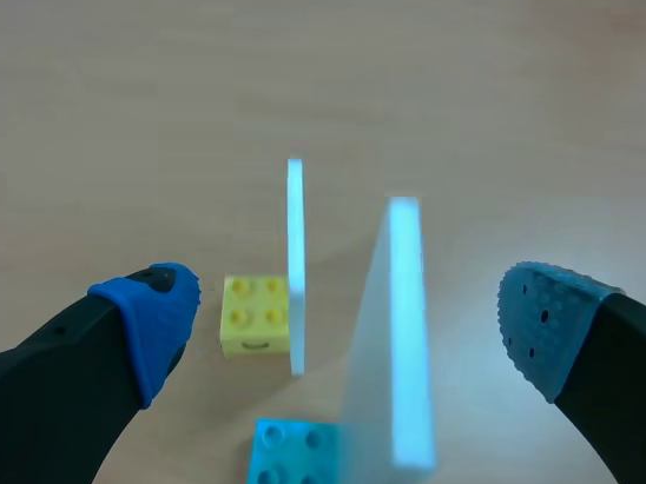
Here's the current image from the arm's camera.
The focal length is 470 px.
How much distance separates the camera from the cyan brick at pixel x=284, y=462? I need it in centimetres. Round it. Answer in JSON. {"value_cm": 16}
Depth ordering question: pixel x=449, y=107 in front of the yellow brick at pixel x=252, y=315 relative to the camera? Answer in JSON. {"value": false}
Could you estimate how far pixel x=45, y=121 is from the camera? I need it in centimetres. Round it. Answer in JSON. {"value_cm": 29}
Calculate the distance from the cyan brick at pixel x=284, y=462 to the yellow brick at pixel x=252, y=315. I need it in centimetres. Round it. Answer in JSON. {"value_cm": 6}
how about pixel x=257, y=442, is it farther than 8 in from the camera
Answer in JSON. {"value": false}
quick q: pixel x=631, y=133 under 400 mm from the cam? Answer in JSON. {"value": true}
